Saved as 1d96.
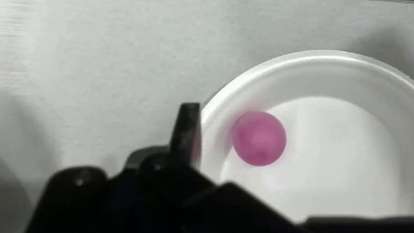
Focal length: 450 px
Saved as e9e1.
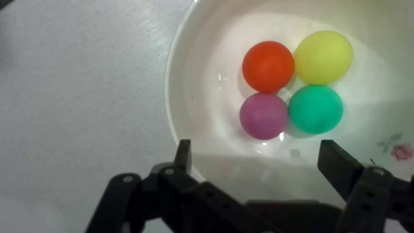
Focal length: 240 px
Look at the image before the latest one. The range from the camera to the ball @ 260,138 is 31.8 cm.
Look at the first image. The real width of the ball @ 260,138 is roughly 4.1 cm.
